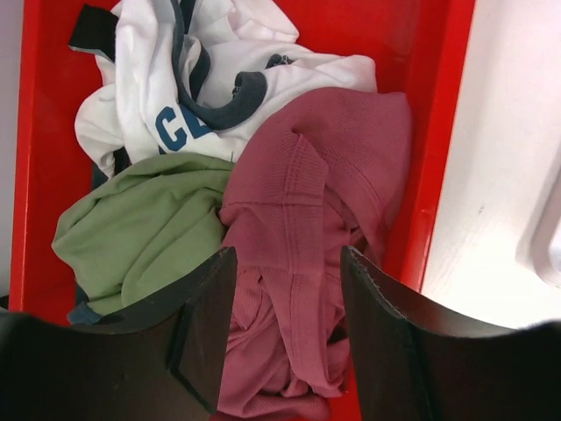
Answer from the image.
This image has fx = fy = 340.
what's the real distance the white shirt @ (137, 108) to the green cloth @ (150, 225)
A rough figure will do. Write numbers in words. eighty millimetres
